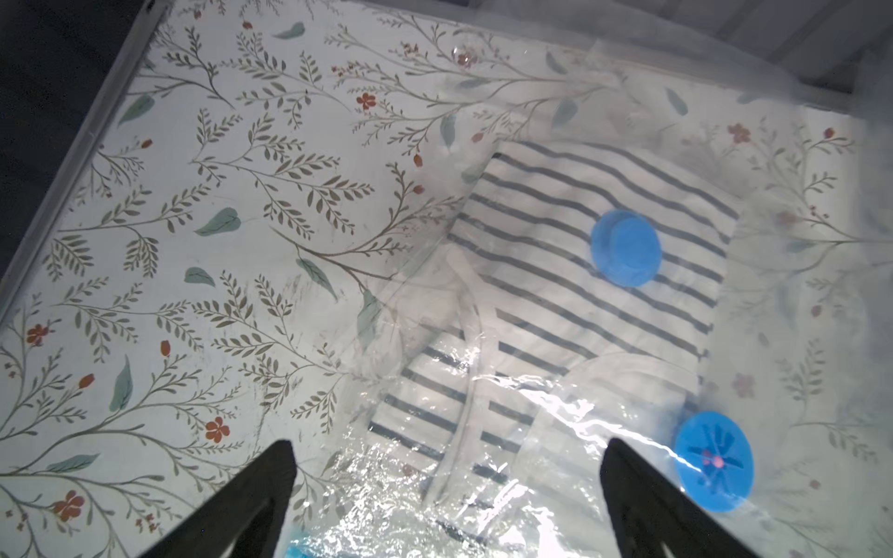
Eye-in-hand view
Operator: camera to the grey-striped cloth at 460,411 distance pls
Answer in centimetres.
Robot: 21.0 cm.
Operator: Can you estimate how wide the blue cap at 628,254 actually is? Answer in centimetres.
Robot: Somewhere near 4.9 cm.
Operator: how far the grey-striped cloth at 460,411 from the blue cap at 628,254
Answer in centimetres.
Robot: Best guess: 15.6 cm.
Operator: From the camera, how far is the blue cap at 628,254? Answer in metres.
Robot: The blue cap at 628,254 sits about 0.222 m away.
